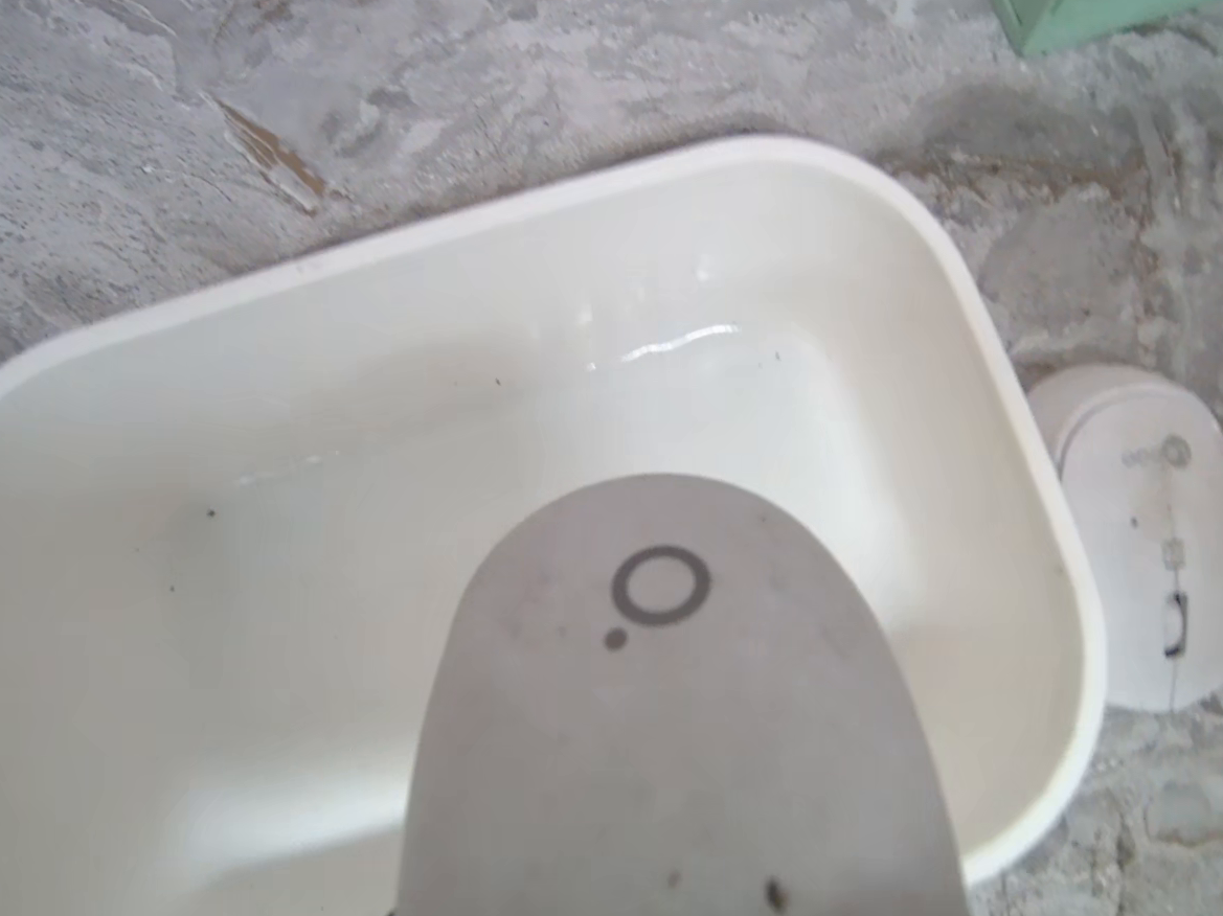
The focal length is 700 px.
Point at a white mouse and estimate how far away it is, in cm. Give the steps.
Position in the image: (1134, 437)
Edges: (1113, 366), (1201, 697)
Size in pixels = sqrt((1201 - 1113)^2 + (697 - 366)^2) = 342 px
Actual size ≈ 9.4 cm
Distance from the camera = focal length * actual size / size in pixels = 700 * 9.4 / 342 = 19.2 cm
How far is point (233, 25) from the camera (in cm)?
23.6
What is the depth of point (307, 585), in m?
0.20
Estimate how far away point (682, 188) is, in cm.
16.3
